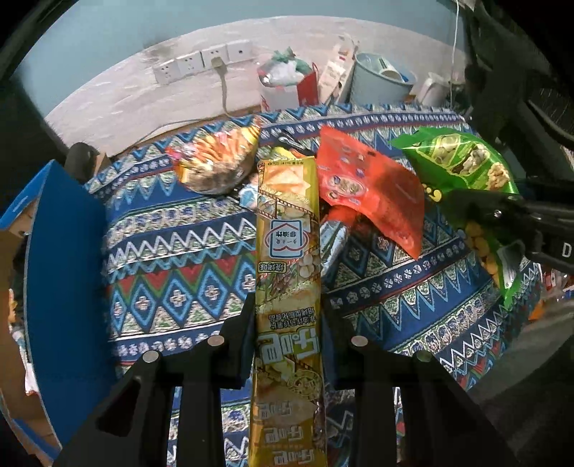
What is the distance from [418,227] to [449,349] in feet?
0.466

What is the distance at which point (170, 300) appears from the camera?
0.594 feet

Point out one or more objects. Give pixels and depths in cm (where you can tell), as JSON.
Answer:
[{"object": "patterned woven cloth", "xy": [172, 259], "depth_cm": 19.7}, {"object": "flat red-orange pouch", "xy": [373, 194], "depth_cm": 19.9}, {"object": "blue cardboard box", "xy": [60, 259]}, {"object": "orange crumpled bag", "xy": [215, 161], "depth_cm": 16.9}]

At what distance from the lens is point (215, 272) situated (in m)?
0.200

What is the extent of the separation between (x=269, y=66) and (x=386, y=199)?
628mm

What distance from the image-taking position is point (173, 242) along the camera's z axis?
203mm

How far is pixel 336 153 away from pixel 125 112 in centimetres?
84.4

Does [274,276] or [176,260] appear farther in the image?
[176,260]

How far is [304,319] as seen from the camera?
10.0 cm

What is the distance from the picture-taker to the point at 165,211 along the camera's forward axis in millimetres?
214

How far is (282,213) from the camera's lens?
0.127 m

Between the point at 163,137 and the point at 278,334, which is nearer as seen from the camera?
the point at 278,334

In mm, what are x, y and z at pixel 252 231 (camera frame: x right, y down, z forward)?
(-33, -11, 220)

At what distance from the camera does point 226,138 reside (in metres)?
0.176

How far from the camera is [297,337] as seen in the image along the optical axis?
9.7 cm

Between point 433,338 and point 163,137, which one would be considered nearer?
point 433,338

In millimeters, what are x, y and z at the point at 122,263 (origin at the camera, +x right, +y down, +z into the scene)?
(-171, 23, 184)

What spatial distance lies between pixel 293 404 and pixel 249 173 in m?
0.193
